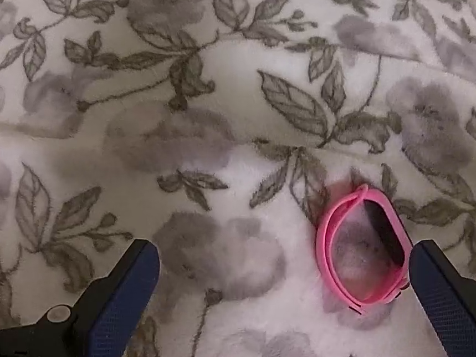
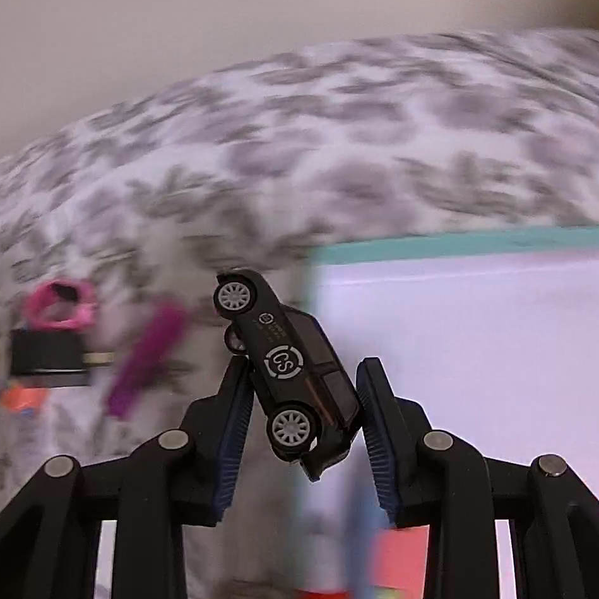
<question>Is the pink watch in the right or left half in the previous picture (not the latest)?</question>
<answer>Right</answer>
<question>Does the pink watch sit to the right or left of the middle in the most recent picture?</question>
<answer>Left</answer>
